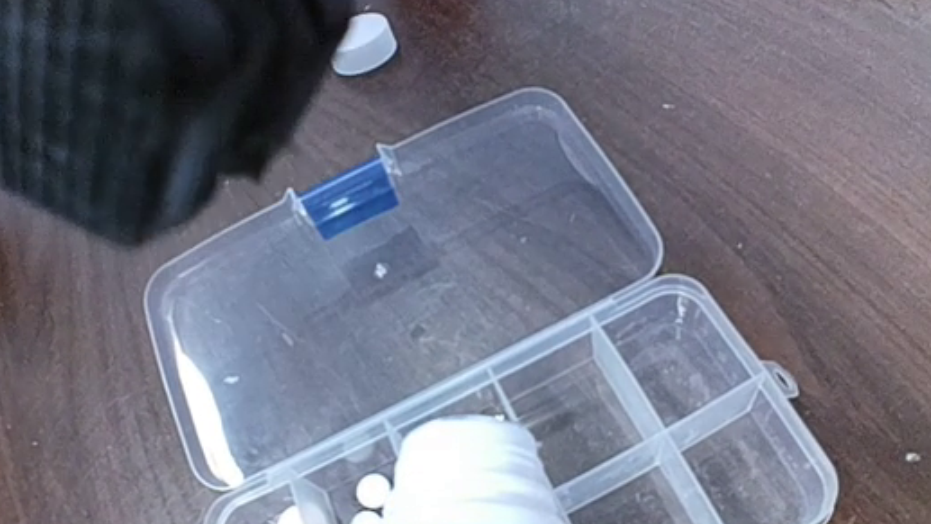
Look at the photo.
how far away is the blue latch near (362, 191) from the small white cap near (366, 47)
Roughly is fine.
~10 cm
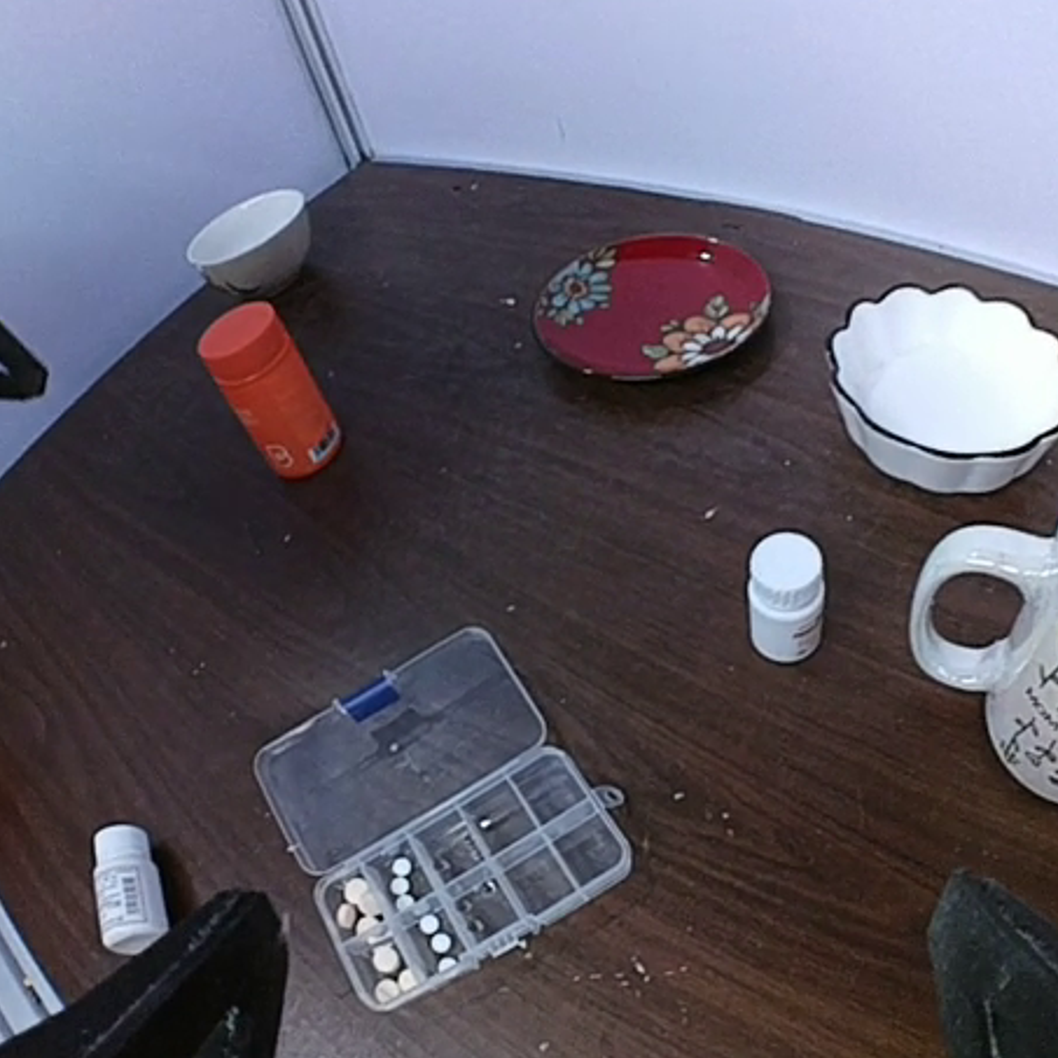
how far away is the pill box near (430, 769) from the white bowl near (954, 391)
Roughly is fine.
~34 cm
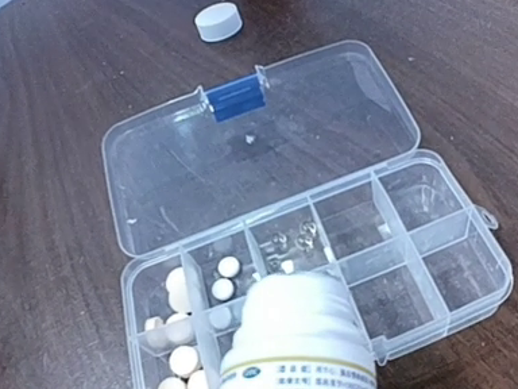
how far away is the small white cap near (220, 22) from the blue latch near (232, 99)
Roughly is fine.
~9 cm
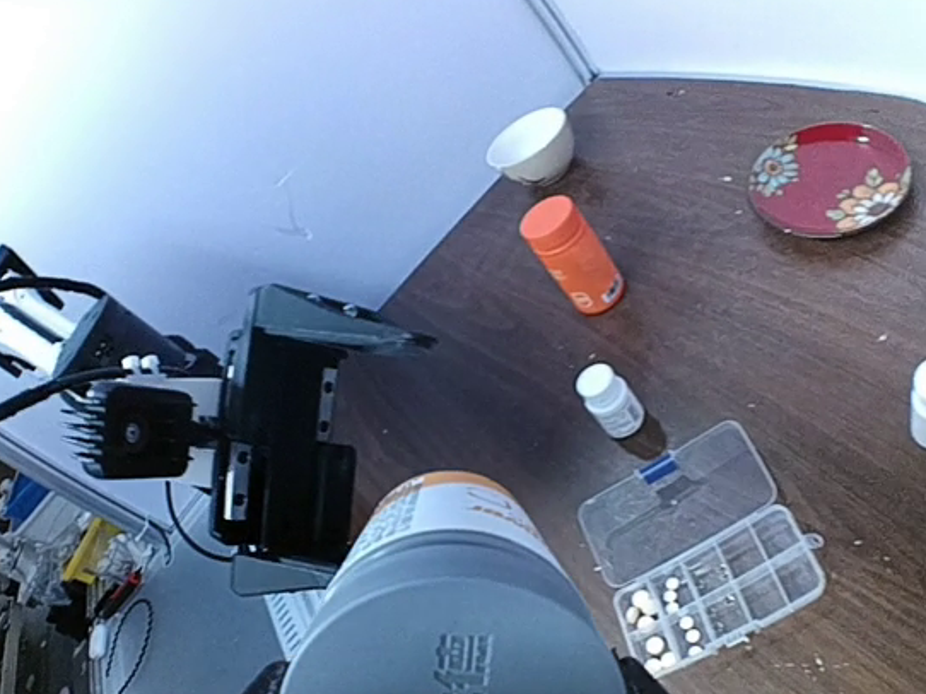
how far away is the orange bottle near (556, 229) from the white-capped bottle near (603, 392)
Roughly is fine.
~15 cm
